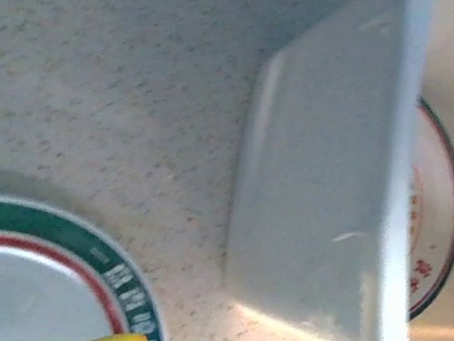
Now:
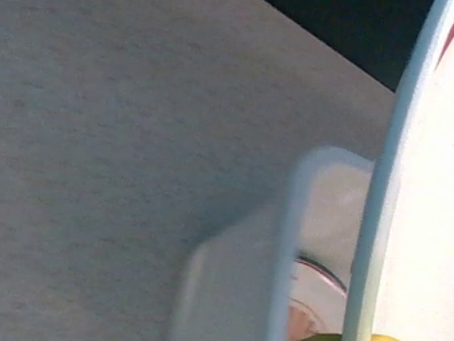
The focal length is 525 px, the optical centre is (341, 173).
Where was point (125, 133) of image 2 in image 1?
out of view
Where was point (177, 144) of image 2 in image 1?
out of view
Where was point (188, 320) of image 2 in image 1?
[269, 136]
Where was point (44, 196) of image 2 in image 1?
out of view
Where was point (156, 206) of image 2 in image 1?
[229, 5]
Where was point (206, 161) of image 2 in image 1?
out of view
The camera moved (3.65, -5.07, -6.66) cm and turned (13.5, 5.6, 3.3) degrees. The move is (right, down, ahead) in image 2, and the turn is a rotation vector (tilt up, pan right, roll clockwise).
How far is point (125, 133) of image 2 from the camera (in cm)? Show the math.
Same point in image 1: out of view, so can't triangulate
Estimated depth ≈ 42.9 cm
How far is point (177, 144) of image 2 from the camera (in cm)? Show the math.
Same point in image 1: out of view, so can't triangulate
Estimated depth ≈ 45.9 cm
